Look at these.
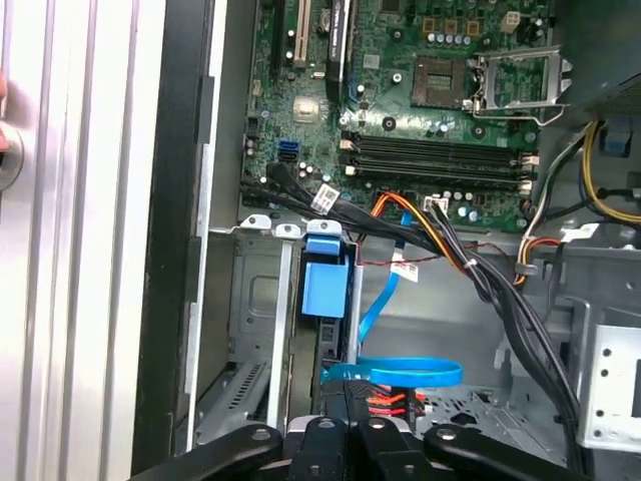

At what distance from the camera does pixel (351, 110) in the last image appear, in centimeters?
~33.5 cm
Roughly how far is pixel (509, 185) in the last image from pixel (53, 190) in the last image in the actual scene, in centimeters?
~40.2 cm
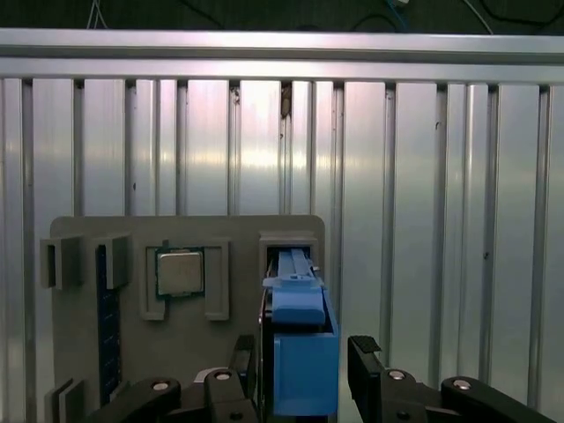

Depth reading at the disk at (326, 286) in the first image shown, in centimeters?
~19.9 cm
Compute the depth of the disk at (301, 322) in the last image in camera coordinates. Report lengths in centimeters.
~11.0 cm
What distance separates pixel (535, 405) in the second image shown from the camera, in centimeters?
~27.7 cm
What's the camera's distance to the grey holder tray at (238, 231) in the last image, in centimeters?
~26.0 cm
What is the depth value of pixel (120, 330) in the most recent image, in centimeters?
~26.3 cm
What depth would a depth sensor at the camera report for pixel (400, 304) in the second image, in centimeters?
~27.2 cm
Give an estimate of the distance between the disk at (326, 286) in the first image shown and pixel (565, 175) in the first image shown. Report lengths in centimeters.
~26.2 cm
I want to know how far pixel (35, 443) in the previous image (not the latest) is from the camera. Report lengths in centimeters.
~37.2 cm
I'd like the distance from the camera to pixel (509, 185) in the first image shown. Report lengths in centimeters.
~31.5 cm
